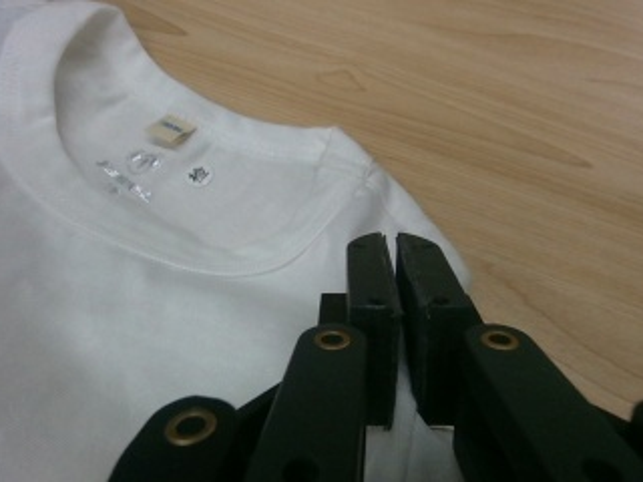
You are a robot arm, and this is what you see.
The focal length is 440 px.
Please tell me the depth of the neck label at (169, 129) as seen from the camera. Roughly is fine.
Approximately 16 cm.
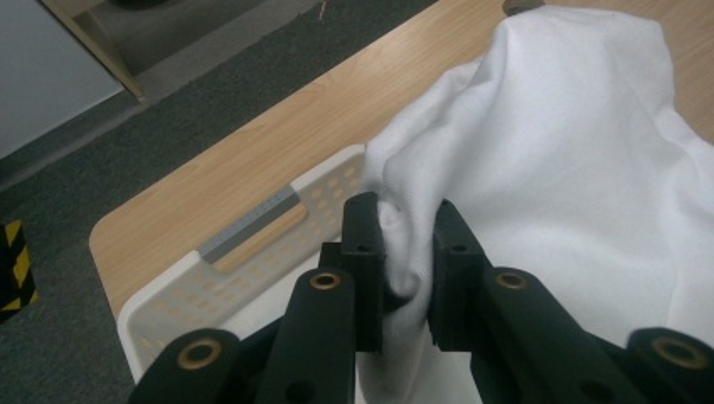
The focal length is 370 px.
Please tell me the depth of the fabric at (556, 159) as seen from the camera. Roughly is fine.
Approximately 10 cm.
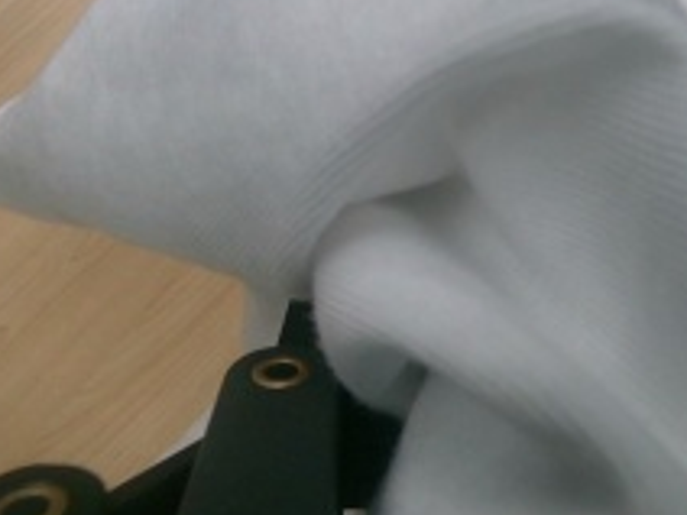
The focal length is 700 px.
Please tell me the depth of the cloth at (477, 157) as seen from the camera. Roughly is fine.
Approximately 7 cm.
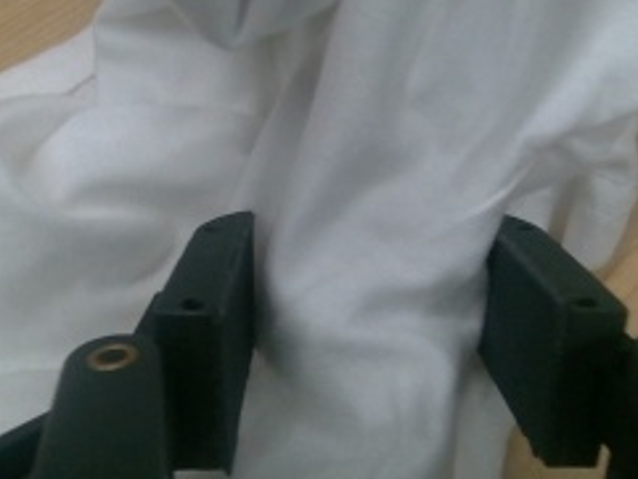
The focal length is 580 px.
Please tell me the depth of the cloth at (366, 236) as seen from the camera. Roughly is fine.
Approximately 9 cm.
